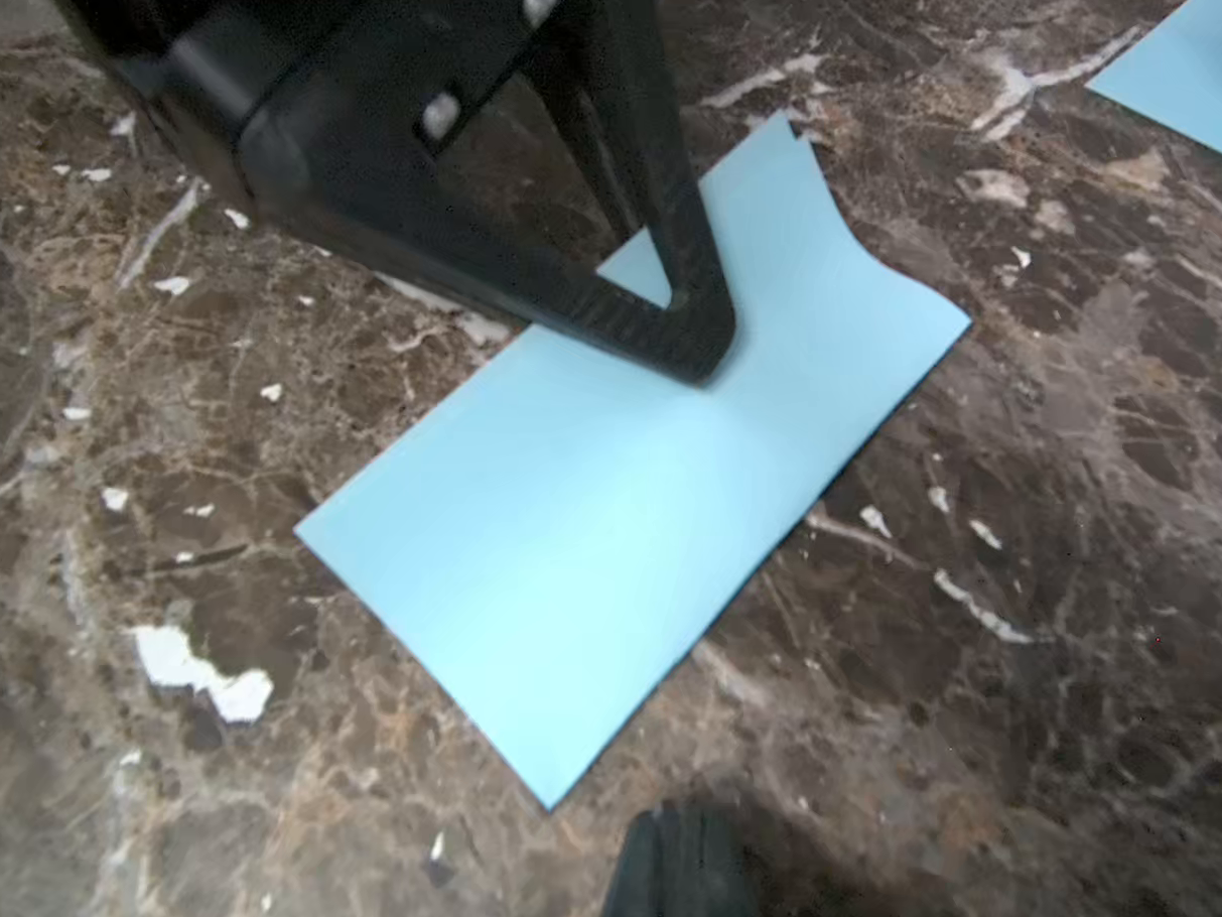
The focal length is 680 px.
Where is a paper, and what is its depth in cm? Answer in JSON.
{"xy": [548, 538], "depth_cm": 12.5}
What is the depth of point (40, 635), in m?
0.12
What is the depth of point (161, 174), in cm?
18.3
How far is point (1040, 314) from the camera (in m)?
0.15
